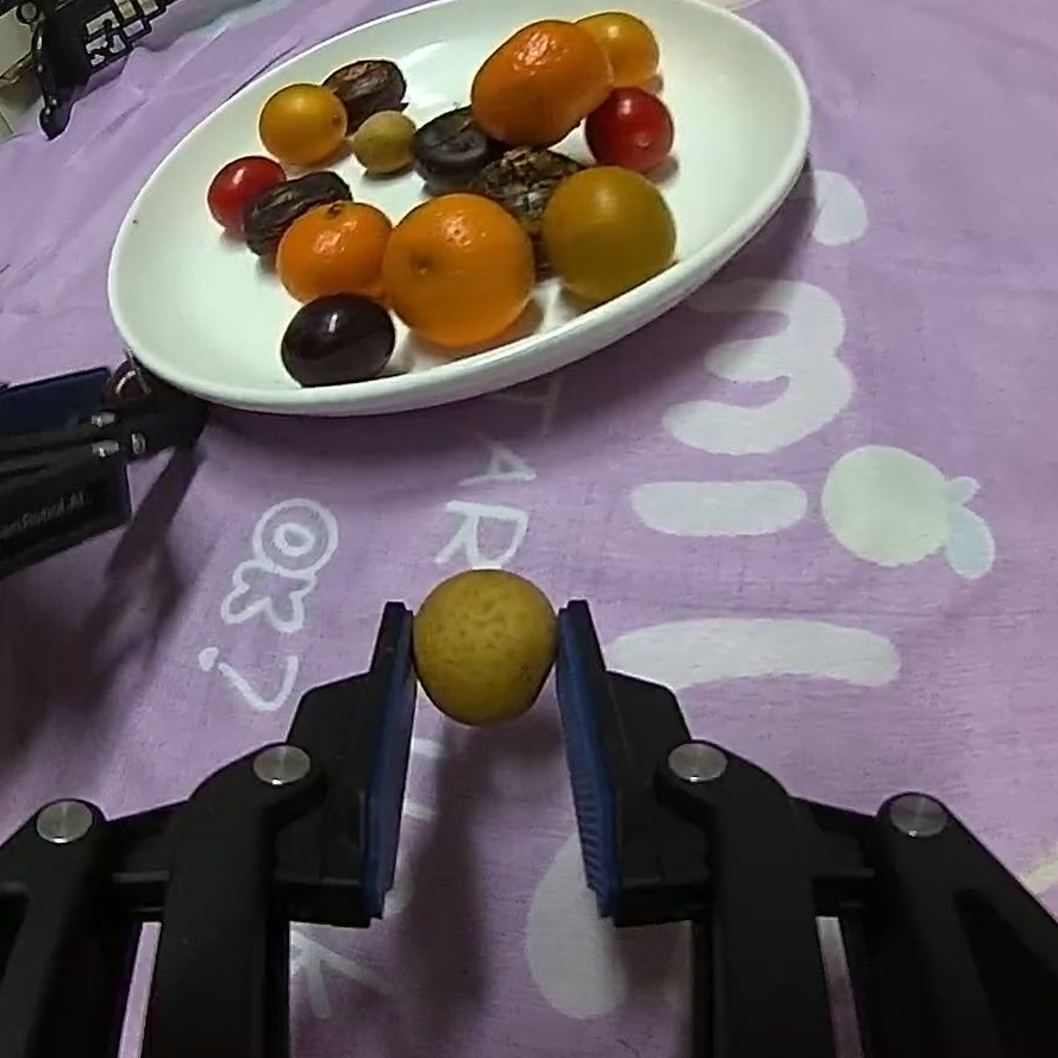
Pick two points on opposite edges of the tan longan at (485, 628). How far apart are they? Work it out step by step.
Real span ≈ 2.6 cm
Edges: (485, 569), (485, 726)
Apparent span = 726 - 569 = 157 px
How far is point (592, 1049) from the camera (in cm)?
9.8
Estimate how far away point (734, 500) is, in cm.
16.1
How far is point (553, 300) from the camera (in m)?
0.205
